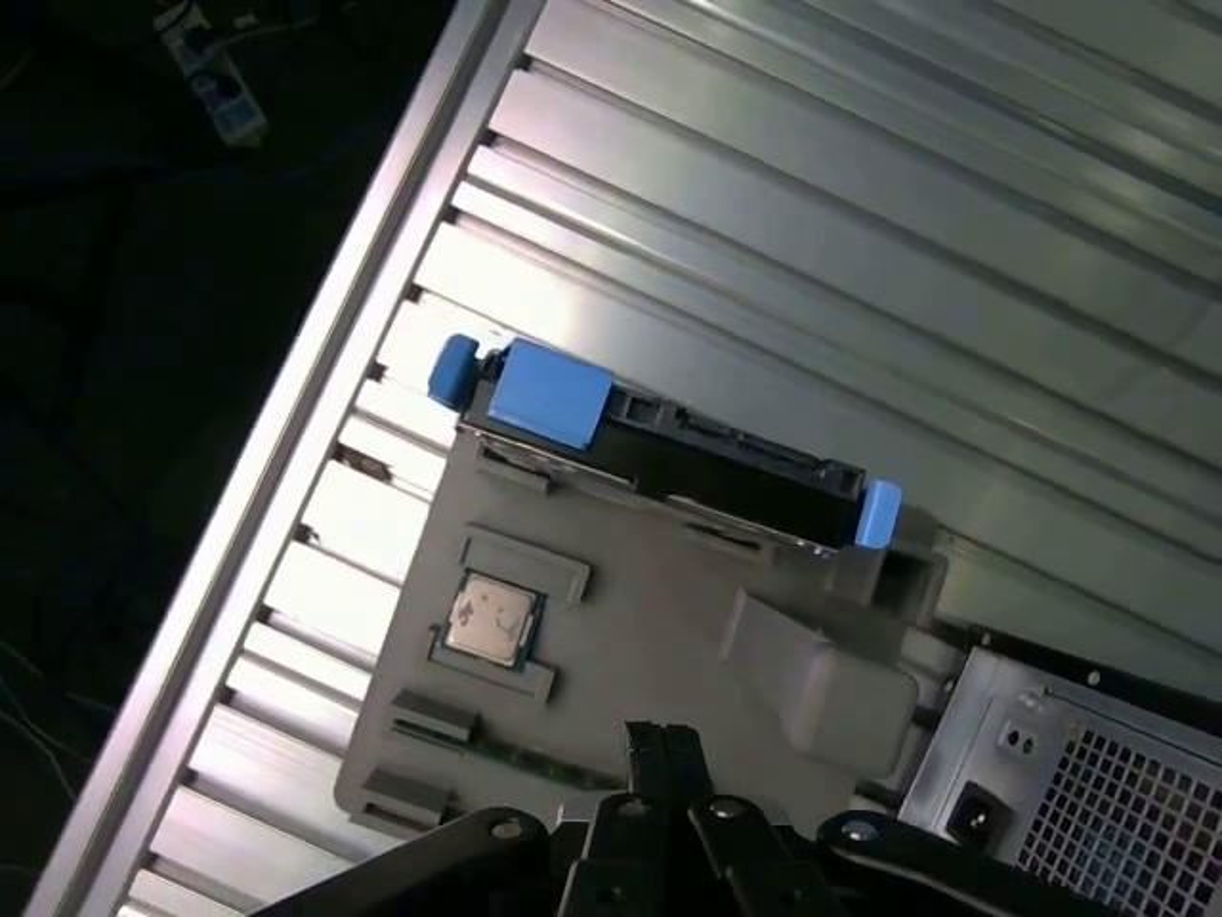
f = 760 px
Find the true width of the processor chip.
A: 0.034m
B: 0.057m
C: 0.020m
A
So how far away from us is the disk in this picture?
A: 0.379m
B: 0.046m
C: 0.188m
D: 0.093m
C
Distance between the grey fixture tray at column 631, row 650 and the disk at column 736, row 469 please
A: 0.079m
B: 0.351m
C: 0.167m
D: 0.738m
C
